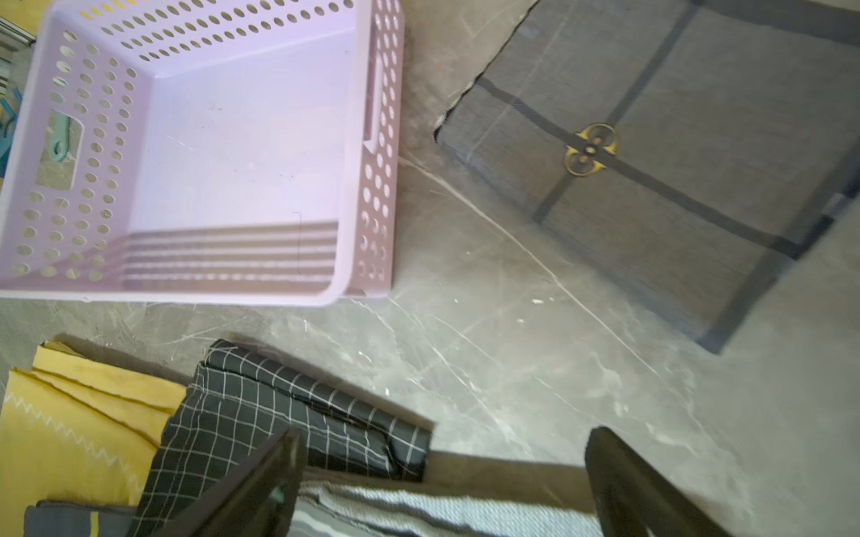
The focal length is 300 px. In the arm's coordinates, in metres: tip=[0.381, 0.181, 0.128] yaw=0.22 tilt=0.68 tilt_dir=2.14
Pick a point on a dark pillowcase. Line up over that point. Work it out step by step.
Dark pillowcase: at (651, 163)
Going straight down, the gripper lands at: (483, 377)
Offset right in the picture ≈ 0.115 m
Offset up in the picture ≈ 0.135 m
Picture right, in the arm's axes = (cos(yaw), sin(yaw)) = (cos(0.22), sin(0.22)) = (0.976, 0.218)
Picture up, in the arm's axes = (-sin(yaw), cos(yaw)) = (-0.218, 0.976)
Move = offset right * picture right + offset up * picture up = 0.115 * (0.976, 0.218) + 0.135 * (-0.218, 0.976) = (0.083, 0.157) m
Goal = tip + move = (0.381, 0.181) + (0.083, 0.157) = (0.464, 0.338) m
Distance to move = sqrt(0.083^2 + 0.157^2) = 0.178 m
Lined up to begin with (within 0.02 m)? 0.178 >= 0.02, so no
